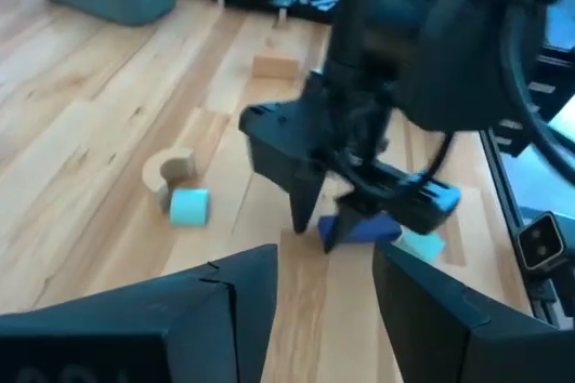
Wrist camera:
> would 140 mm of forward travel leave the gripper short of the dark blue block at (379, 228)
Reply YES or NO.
YES
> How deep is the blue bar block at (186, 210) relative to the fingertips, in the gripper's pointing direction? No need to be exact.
188 mm
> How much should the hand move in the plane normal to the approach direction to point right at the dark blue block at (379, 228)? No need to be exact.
right by 68 mm and down by 80 mm
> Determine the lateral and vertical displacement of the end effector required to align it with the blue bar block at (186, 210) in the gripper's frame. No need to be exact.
left by 104 mm and down by 60 mm
